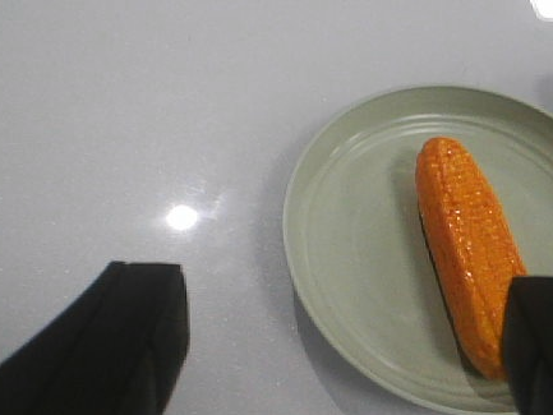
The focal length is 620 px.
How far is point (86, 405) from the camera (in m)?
0.075
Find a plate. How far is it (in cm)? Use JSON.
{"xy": [359, 263], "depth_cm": 33.3}
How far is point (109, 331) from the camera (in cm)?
8.9
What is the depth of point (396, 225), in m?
0.351
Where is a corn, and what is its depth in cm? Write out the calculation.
Position in the image: (475, 257)
Endpoints: (436, 268), (515, 243)
Size in pixels = sqrt((515 - 436)^2 + (268 - 243)^2) = 83 px
Real size ≈ 4.1 cm
Depth = focal length * real size / size in pixels = 620 * 4.1 / 83 = 30.6 cm
